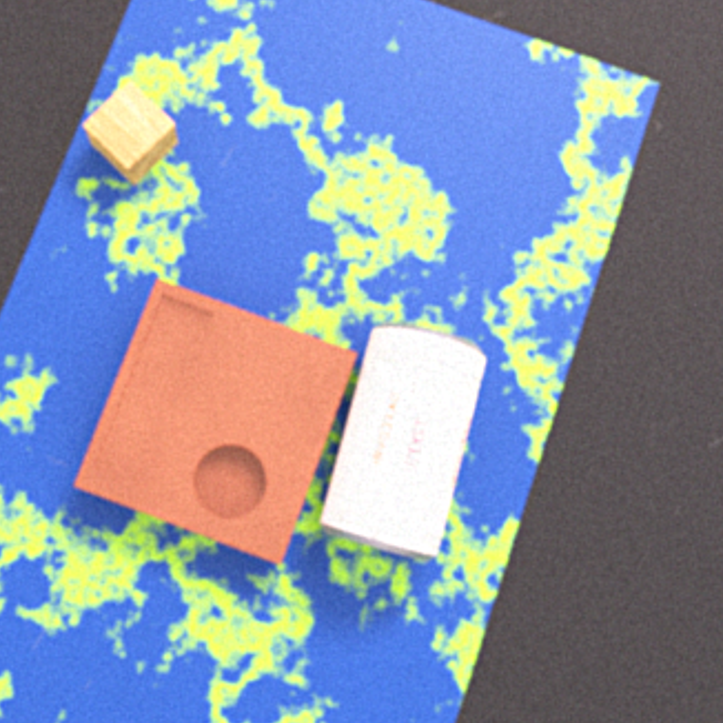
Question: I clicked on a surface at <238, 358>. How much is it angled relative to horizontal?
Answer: ~0°

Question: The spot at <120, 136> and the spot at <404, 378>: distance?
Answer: ~9 inches

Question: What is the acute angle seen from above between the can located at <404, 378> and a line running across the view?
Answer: ~75°

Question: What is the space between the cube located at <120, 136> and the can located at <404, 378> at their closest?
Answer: ~7 inches

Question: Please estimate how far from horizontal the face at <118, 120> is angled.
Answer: ~0°

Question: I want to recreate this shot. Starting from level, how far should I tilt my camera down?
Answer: ~81°

